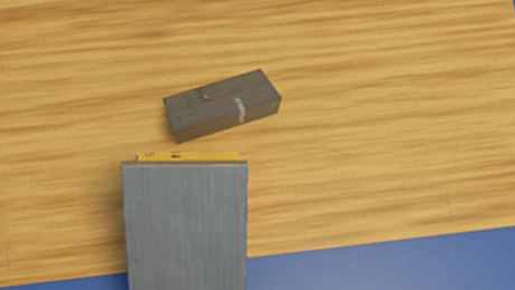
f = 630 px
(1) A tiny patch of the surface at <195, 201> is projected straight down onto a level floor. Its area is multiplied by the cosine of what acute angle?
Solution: 38 deg
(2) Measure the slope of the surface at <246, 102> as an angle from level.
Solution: 43 deg
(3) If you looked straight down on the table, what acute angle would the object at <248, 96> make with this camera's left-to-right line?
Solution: 19 deg
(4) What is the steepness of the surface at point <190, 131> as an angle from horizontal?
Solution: 88 deg
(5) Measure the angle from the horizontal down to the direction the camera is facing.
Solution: 75 deg
